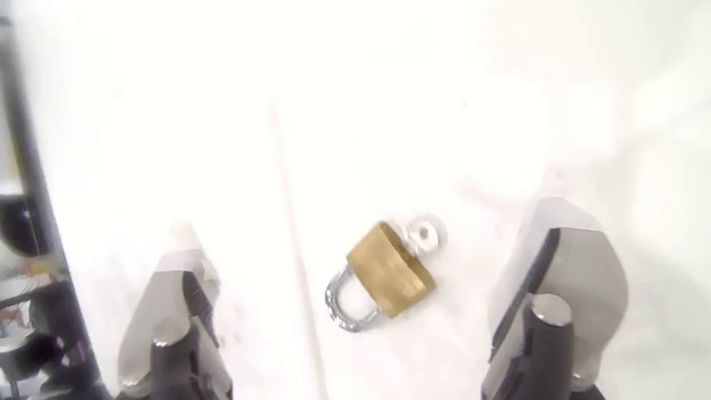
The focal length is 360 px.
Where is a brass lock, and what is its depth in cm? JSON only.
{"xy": [384, 263], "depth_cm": 19.3}
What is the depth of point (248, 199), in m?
0.257
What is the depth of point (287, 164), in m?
0.229
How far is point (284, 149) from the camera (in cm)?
22.8
